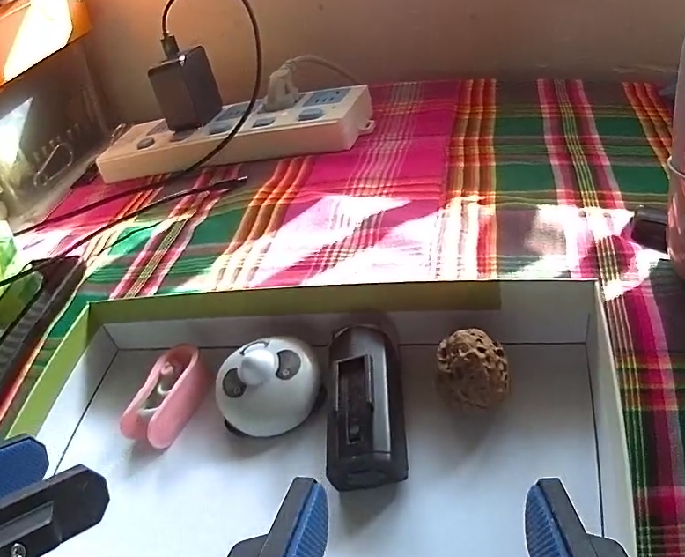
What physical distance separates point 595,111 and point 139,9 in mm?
482

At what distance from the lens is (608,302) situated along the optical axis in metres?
0.222

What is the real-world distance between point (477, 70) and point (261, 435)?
0.401 metres

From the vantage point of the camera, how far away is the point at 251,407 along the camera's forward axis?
0.680 feet

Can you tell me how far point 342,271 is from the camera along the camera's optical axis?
0.280m

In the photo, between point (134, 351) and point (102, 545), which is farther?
point (134, 351)

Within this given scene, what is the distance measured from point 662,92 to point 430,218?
0.836ft

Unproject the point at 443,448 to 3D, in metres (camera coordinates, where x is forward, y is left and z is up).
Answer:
(0.186, -0.036, -0.061)

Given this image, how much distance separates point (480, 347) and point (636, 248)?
12.1cm

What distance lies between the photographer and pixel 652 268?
0.752ft

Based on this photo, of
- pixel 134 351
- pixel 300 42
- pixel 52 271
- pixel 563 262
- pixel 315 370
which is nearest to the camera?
pixel 315 370

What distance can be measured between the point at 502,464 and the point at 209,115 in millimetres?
389

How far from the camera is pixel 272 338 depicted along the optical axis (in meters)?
0.220

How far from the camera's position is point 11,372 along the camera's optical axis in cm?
28.6

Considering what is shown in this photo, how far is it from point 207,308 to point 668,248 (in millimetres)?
213

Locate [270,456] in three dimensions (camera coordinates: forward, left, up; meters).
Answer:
(0.202, 0.029, -0.068)

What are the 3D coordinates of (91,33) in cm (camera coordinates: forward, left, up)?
(55.6, 30.8, 30.0)

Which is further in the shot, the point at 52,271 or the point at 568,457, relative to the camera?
the point at 52,271

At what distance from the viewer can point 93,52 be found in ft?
1.873

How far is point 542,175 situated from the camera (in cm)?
31.6

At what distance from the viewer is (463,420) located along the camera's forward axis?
0.192m

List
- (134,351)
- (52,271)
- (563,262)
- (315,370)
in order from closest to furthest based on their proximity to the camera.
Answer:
(315,370)
(563,262)
(134,351)
(52,271)

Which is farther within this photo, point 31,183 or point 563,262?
point 31,183
